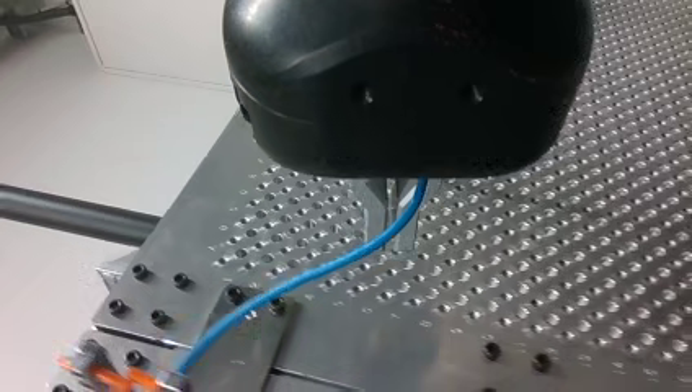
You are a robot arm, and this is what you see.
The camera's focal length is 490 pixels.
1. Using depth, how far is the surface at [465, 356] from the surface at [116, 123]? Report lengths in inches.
60.9 in
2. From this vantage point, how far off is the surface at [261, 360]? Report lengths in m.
It's roughly 0.303 m from the lens.
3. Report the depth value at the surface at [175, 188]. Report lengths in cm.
Looks like 139.5 cm.
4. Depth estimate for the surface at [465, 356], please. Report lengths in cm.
Maybe 31.1 cm.
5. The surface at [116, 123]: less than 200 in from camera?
Yes.
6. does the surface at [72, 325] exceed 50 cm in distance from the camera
Yes.
